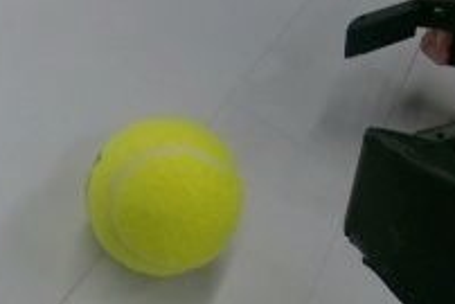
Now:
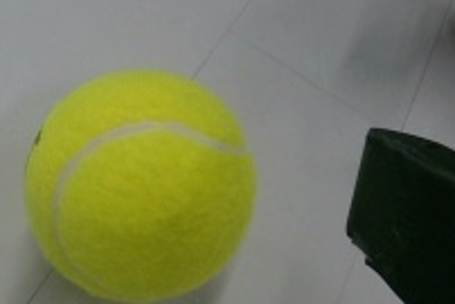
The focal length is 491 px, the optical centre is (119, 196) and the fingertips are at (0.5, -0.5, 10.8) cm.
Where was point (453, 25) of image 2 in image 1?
[404, 101]
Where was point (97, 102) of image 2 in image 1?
[140, 134]
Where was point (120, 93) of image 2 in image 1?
[155, 129]
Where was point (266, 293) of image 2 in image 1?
[255, 285]
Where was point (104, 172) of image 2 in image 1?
[145, 175]
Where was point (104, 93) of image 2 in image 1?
[144, 129]
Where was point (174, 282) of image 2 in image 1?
[188, 251]
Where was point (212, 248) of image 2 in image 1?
[214, 229]
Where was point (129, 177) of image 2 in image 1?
[161, 178]
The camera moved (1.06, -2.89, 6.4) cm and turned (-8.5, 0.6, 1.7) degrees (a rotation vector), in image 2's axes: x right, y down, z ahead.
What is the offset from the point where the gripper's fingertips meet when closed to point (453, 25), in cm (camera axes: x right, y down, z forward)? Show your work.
In image 1: (404, 101)
Lens distortion: small
With the camera's turn undone = (404, 101) rotated by (8.5, -0.6, -1.7) degrees = (405, 15)
Parallax in x = 405 - 453 = -48 px
Pixels from centre = 405 - 119 = 286 px
Depth = (focal length * move right - pixels from centre * move ahead) / parallax = (491 * 1.06 - 286 * 6.4) / (-48) = (520.46 - 1830.4) / (-48) = -1309.94 / (-48) = 27.3 cm
Right of the camera: about 18.8 cm
Down from the camera: about -9.6 cm
Offset = (right, down, depth) - fingertips = (18.8, -9.6, 27.3) - (0.5, -0.5, 10.8) = (18.3, -9.1, 16.5) cm
Between the fingers? no
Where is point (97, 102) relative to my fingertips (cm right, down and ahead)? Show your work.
In image 1: (140, 134)
Lens distortion: small
With the camera's turn undone = (140, 134) rotated by (8.5, -0.6, -1.7) degrees = (132, 58)
Parallax in y = 58 - 102 = -44 px
Pixels from centre = 58 - 196 = -138 px
Depth = (focal length * move down - pixels from centre * move ahead) / parallax = (491 * (-2.89) - (-138) * 6.4) / (-44) = (-1418.99 - (-883.2)) / (-44) = -535.79 / (-44) = 12.2 cm
Right of the camera = (x - centre x) * depth / focal length = (97 - 119) * 12.2 / 491 = -0.5 cm
Down from the camera = (y - centre y) * depth / focal length = (102 - 196) * 12.2 / 491 = -2.3 cm
Offset = (right, down, depth) - fingertips = (-0.5, -2.3, 12.2) - (0.5, -0.5, 10.8) = (-1.0, -1.8, 1.4) cm
Between the fingers? no
